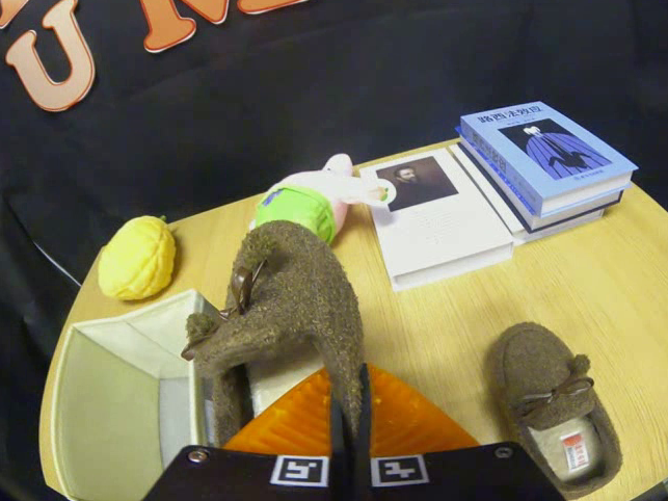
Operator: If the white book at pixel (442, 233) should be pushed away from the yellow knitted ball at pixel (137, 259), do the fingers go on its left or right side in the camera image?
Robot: left
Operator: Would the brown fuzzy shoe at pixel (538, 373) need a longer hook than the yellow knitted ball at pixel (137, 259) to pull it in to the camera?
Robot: no
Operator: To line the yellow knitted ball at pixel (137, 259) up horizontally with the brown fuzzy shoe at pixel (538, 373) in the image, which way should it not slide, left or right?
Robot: left
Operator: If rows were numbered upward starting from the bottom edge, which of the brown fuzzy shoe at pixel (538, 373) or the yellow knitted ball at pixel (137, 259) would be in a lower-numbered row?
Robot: the brown fuzzy shoe
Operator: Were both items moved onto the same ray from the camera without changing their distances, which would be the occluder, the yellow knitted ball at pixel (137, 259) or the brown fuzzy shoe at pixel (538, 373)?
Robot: the brown fuzzy shoe
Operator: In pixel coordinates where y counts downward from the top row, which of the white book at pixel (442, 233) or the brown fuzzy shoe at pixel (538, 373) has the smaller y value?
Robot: the white book
